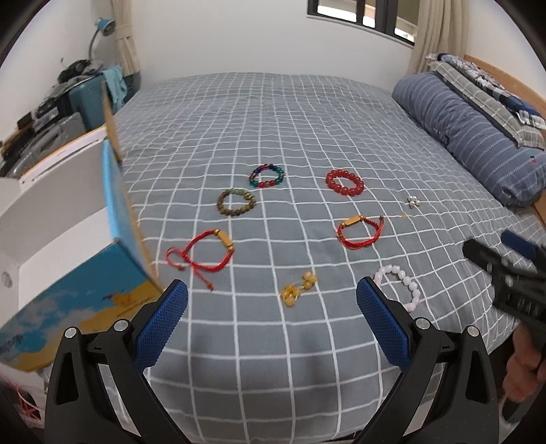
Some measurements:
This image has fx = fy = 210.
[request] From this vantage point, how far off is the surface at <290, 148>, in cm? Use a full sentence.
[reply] From the viewpoint of this photo, the surface at <290, 148> is 45.4 cm away.
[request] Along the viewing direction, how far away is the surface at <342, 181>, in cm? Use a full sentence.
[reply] In camera coordinates, the surface at <342, 181> has a depth of 37.3 cm.
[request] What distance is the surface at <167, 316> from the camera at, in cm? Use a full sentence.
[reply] The surface at <167, 316> sits 8.2 cm from the camera.
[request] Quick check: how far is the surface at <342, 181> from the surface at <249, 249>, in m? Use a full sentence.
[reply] The surface at <342, 181> and the surface at <249, 249> sit about 0.226 m from each other.
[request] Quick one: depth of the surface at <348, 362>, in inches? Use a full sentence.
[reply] The distance between the lens and the surface at <348, 362> is 6.7 in.
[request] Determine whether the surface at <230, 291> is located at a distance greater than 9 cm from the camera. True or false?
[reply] True
